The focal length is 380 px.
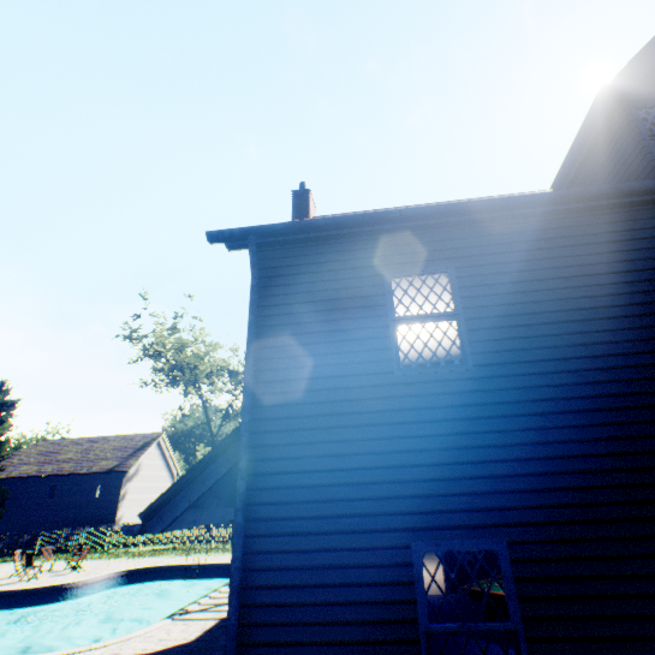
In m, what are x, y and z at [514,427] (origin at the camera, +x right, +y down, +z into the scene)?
(2.30, 1.21, 4.66)

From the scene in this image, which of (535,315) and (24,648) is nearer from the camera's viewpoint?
(535,315)

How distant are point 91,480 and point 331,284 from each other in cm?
4651

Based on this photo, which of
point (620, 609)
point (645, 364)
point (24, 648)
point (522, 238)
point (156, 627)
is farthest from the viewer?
point (24, 648)

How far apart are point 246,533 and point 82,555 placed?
21645mm

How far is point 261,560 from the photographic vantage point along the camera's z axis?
4642 millimetres

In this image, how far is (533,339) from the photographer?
197 inches

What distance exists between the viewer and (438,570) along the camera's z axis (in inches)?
627

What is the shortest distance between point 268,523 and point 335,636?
132cm

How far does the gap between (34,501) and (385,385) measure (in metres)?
51.1

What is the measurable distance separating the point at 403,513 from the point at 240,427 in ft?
7.55

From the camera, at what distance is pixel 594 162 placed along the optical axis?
293 inches

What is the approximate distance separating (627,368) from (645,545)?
6.35 feet

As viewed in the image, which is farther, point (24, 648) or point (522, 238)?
point (24, 648)

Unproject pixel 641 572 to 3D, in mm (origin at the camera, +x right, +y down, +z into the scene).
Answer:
(3248, 2521, 3956)

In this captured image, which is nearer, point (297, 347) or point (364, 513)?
point (364, 513)

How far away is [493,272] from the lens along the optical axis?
5.45m

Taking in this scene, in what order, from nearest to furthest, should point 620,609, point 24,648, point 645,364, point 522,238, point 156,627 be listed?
point 620,609 < point 645,364 < point 522,238 < point 156,627 < point 24,648

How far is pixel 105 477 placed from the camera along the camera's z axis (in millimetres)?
41919

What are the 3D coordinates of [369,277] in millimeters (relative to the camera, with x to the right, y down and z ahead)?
(653, -777, 5765)

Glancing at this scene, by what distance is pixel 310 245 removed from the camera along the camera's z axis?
615cm

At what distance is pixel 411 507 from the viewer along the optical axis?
4.55 metres

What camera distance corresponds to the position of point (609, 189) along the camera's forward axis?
16.9 ft
